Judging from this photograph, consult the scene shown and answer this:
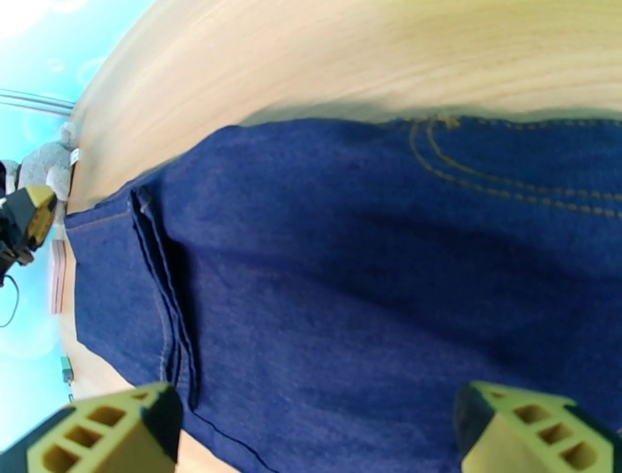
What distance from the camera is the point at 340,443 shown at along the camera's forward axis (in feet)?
0.441

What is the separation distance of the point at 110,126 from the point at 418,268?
1.412 ft

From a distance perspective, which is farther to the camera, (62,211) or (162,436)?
(62,211)

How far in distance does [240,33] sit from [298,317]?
212 mm

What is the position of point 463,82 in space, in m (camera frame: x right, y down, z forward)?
(0.065, -0.073, 0.123)

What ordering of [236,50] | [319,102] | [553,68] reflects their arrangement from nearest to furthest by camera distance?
[553,68] < [319,102] < [236,50]

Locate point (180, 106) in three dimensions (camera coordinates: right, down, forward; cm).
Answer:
(-11.8, -11.7, 24.2)

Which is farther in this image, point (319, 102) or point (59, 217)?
point (59, 217)

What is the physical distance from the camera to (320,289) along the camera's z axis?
0.472 feet

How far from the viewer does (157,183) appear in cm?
19.7

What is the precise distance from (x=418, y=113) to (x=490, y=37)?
5.7 centimetres

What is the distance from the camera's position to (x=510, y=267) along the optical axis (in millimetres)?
100

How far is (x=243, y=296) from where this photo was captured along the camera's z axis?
6.75 inches

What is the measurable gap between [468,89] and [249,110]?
133mm

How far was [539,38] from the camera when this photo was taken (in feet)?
0.327

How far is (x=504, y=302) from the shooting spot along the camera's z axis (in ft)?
0.341

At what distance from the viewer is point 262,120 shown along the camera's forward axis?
18.7 centimetres

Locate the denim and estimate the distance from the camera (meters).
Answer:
(350, 273), 0.132 meters
